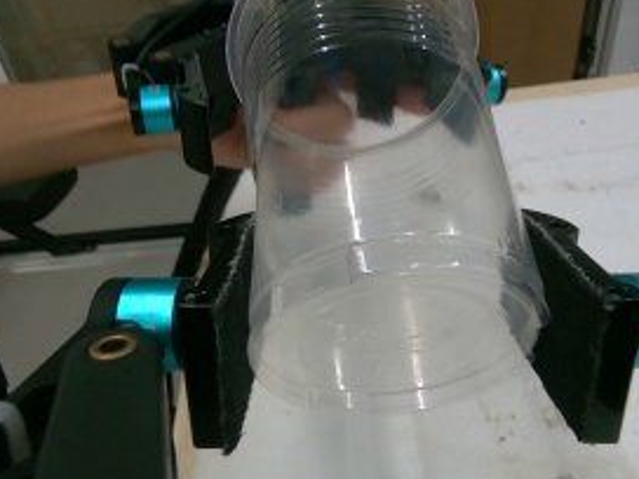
How far from the camera would you say point <456, 475> is, in centimetres?
Answer: 22.3
Guess how far point <518, 165> is from the lens. [centimetres]
Answer: 43.8
Where in the image do you see the cup, and how far from the camera (in centimetres)?
Answer: <381, 181>, 8.1 cm
